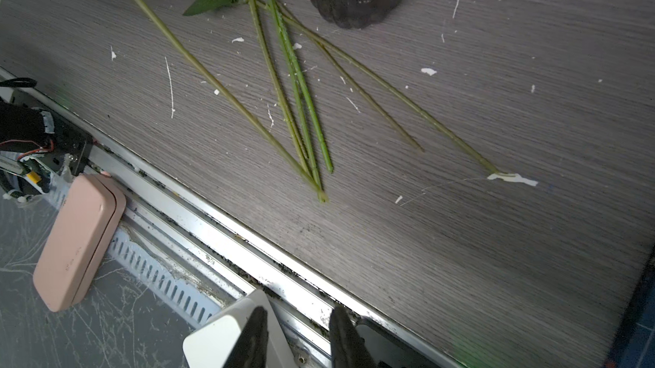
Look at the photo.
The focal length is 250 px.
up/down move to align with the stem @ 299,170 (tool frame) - 3.0 cm down
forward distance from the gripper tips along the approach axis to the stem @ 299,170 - 17.9 cm
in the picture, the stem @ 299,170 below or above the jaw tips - above
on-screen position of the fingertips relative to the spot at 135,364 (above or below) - above
